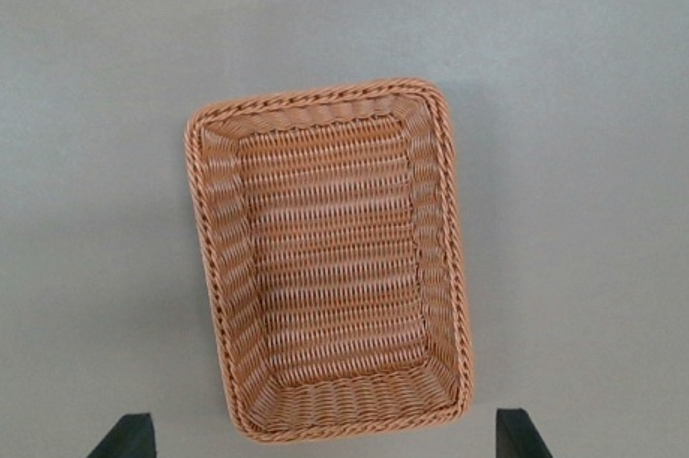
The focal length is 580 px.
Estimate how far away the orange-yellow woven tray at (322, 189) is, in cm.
56.3
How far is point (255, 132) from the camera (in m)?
0.58
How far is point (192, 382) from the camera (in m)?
0.63
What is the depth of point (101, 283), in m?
0.61
